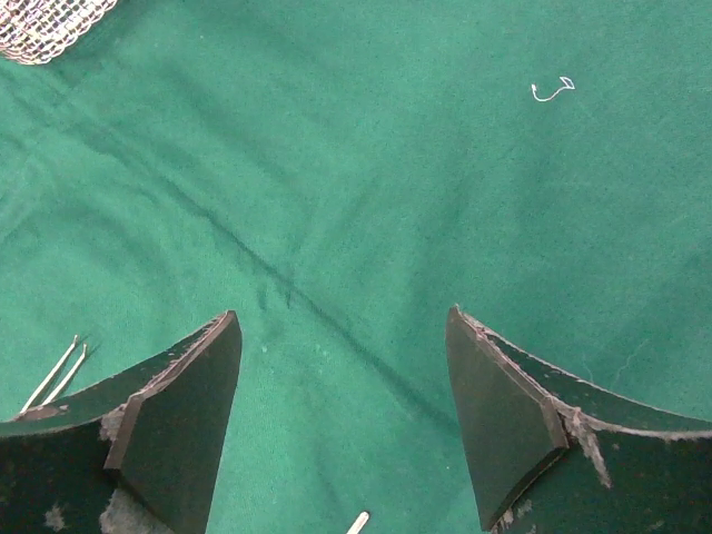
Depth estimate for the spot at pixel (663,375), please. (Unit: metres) 0.215
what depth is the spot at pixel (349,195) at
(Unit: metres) 0.244
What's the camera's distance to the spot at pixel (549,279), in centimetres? 22.6
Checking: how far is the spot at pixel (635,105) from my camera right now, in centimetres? 22.5
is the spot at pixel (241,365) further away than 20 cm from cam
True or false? True.
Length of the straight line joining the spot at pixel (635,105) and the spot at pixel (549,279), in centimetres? 9.1
